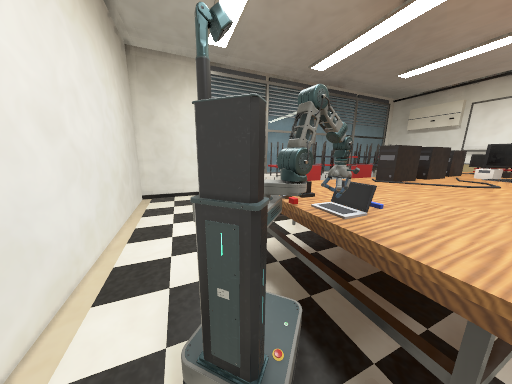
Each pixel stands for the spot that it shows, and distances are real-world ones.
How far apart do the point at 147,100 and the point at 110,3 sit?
5.086ft

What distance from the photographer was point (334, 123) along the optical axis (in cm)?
81.4

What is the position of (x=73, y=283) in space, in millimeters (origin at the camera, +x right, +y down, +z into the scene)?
(-1455, 729, 1448)

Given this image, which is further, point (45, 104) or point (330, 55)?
point (330, 55)

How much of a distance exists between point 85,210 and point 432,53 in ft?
21.822

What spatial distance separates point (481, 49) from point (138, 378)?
687.6 cm

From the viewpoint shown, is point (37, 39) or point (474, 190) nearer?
point (37, 39)

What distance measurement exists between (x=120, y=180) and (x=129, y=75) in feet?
8.374

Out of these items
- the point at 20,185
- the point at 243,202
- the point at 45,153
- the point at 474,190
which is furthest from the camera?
the point at 474,190

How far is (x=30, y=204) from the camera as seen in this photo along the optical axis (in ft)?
3.582

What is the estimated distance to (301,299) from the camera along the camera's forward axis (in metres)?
1.363

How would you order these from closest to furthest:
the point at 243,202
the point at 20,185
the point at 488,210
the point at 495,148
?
the point at 243,202 < the point at 20,185 < the point at 488,210 < the point at 495,148

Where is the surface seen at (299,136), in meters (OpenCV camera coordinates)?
(0.175, -0.223, 0.729)

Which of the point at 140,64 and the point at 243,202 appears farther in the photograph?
the point at 140,64

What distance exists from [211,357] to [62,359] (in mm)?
906

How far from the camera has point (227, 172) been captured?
0.545 m

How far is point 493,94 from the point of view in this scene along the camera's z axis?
490.3 cm

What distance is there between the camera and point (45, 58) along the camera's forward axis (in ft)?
4.332

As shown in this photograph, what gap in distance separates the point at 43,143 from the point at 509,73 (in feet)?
29.335

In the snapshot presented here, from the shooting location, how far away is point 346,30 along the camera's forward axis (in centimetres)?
322.9

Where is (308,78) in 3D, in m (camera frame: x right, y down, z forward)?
(1.522, -3.290, 5.267)

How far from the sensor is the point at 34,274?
3.551ft

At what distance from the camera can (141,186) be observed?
4.287 m
